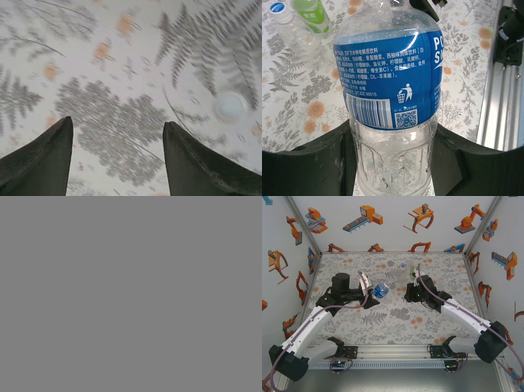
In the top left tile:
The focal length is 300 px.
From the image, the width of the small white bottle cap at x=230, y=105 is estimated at 29 mm.
